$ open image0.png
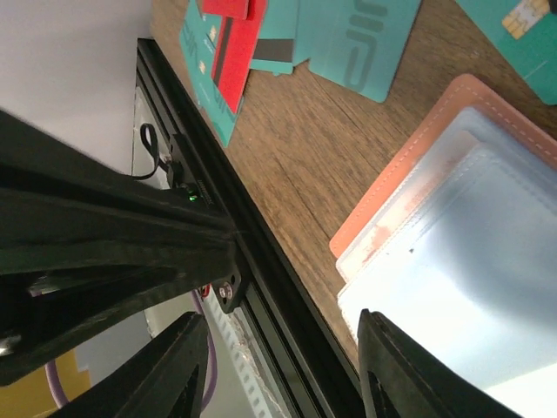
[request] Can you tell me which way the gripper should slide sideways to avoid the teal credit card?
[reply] left
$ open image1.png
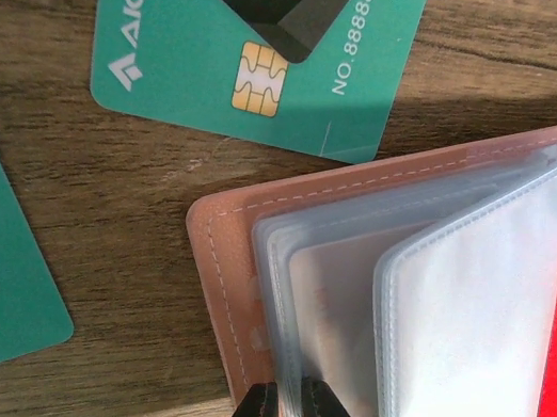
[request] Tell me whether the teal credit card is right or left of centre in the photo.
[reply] left
